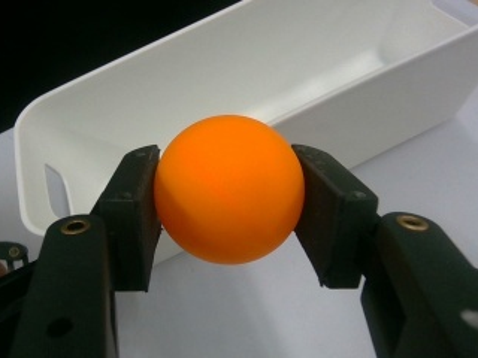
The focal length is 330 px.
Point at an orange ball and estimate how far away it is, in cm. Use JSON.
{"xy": [229, 187], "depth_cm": 7.6}
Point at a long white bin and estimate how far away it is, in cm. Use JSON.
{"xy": [351, 70], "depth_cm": 27.2}
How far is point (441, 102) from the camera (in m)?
0.199
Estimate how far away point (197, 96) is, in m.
0.240
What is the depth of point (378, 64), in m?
0.270
